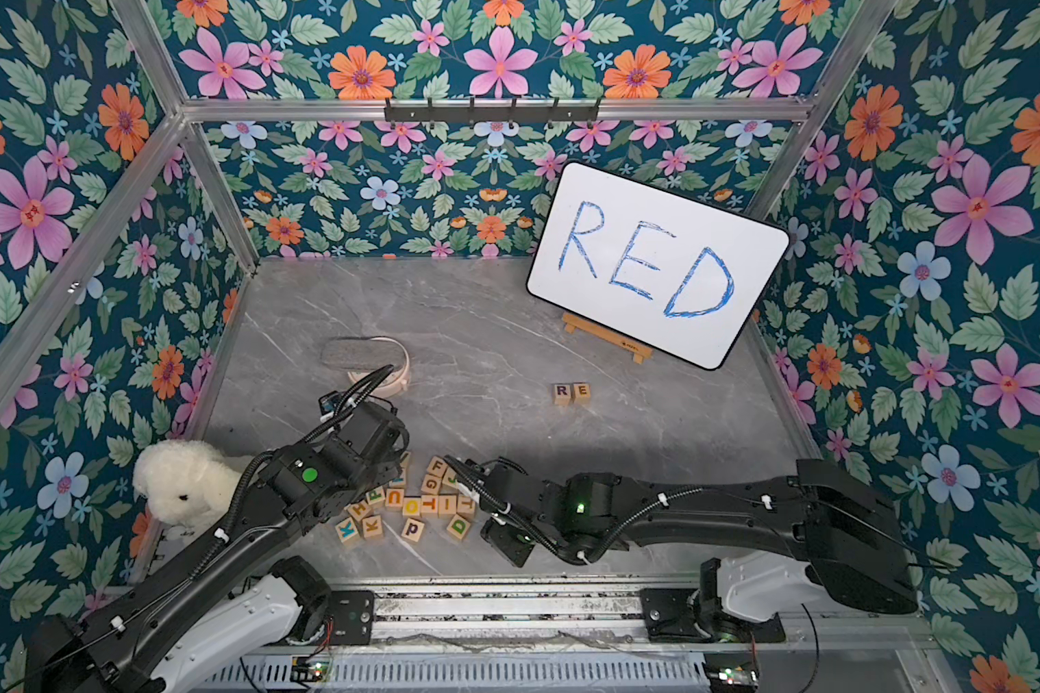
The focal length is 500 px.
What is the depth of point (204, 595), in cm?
45.0
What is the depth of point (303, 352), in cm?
106.3
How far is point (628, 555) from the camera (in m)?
0.82
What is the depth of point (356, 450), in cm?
58.0
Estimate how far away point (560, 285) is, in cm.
105.0
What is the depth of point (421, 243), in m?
1.23
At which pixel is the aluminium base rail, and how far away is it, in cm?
(443, 615), 76.4 cm
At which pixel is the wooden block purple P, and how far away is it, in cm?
(412, 531), 81.0 cm
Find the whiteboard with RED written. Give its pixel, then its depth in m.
(683, 278), 0.936 m
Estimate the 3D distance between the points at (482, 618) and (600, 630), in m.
0.17
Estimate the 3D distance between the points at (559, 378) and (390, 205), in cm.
53.8
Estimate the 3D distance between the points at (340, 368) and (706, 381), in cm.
73.1
